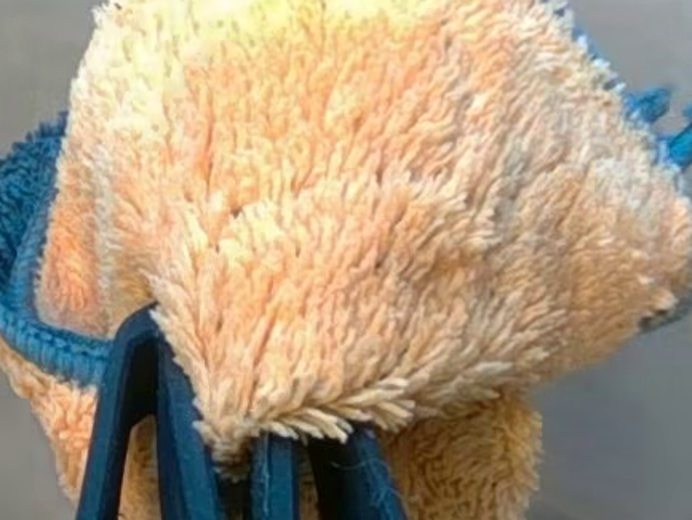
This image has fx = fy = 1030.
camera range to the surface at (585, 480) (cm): 28.8
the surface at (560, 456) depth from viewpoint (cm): 28.6
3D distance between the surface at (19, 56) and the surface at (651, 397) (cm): 19.2
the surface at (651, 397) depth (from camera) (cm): 28.1
